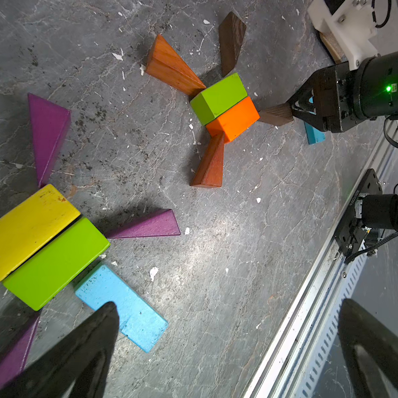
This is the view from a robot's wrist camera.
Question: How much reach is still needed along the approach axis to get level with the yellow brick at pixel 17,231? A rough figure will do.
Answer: 6 centimeters.

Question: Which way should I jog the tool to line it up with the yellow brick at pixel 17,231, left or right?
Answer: Left.

